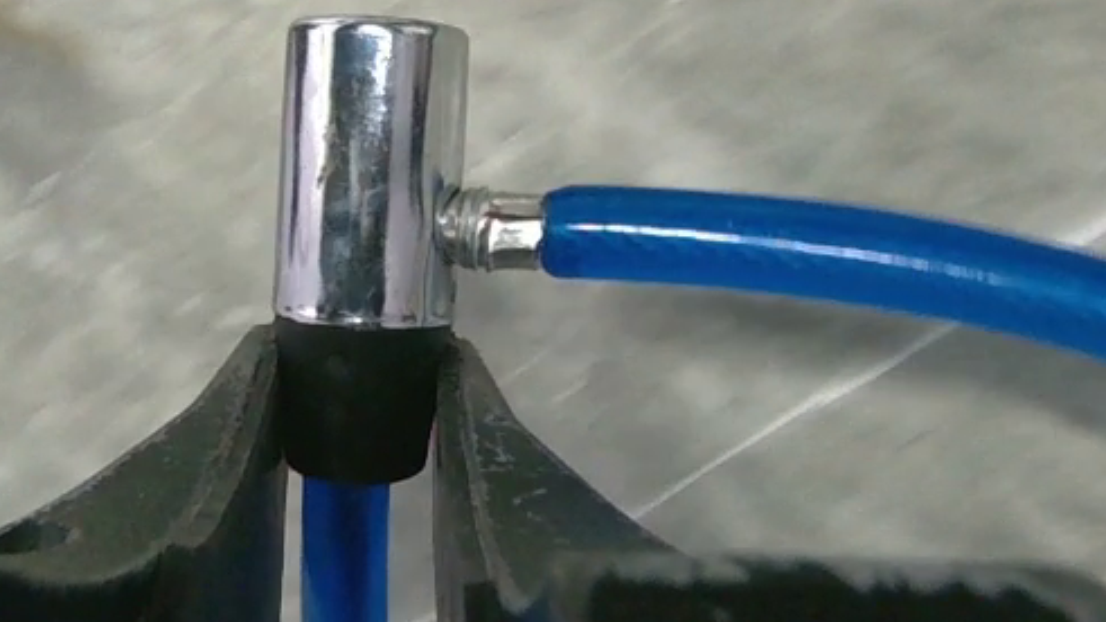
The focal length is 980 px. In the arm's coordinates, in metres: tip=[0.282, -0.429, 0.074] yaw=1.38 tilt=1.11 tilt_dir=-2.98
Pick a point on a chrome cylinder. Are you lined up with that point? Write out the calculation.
Chrome cylinder: at (375, 68)
Going straight down, the gripper lands at: (556, 308)
Offset right in the image ≈ 0.021 m (as if seen from straight overhead; perspective puts the point's pixel left of the landing spot)
Offset up in the image ≈ 0.028 m
Image right, in the arm's axes = (cos(yaw), sin(yaw)) = (cos(1.38), sin(1.38)) = (0.190, 0.982)
Image up, in the arm's axes = (-sin(yaw), cos(yaw)) = (-0.982, 0.190)
Move = offset right × image right + offset up × image up = 0.021 × (0.190, 0.982) + 0.028 × (-0.982, 0.190) = (-0.024, 0.026) m
New position = tip + move = (0.282, -0.429) + (-0.024, 0.026) = (0.258, -0.403) m
Length of the move = √((-0.024)² + 0.026²) = 0.035 m
Lined up (within 0.02 m)? 0.035 ≥ 0.02, so no
